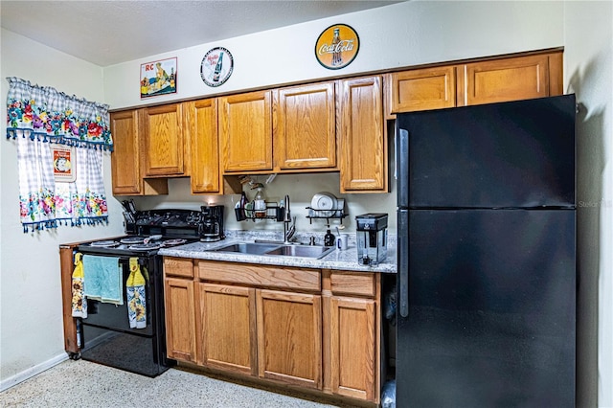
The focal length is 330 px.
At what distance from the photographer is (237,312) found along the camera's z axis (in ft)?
7.18

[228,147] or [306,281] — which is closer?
[306,281]

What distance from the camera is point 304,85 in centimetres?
229

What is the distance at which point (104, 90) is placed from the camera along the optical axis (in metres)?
2.99

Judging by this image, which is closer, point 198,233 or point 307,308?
point 307,308

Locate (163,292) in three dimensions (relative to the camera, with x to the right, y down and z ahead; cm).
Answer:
(-106, 66, 243)

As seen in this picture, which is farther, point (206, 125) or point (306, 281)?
point (206, 125)

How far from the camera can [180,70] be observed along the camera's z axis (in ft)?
8.64

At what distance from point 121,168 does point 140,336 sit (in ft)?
4.96

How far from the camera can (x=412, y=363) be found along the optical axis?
1.57 metres

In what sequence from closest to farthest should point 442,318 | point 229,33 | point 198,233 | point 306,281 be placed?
point 442,318, point 306,281, point 229,33, point 198,233

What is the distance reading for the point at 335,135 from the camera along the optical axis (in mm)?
2215

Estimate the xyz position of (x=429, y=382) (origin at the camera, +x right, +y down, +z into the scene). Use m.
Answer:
(0.58, 0.84, 1.54)

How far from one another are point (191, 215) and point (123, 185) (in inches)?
28.1

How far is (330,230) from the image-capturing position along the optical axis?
2.54m

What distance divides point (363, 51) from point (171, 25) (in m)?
1.34

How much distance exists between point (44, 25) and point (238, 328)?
8.14 ft

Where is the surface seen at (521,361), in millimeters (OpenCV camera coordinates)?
(922, 676, 1402)

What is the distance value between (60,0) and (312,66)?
1.58m

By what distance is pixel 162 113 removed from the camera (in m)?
2.75

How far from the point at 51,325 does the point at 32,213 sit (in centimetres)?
90

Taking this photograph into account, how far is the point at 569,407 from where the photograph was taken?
4.46 ft

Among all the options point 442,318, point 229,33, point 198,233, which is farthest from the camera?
point 198,233
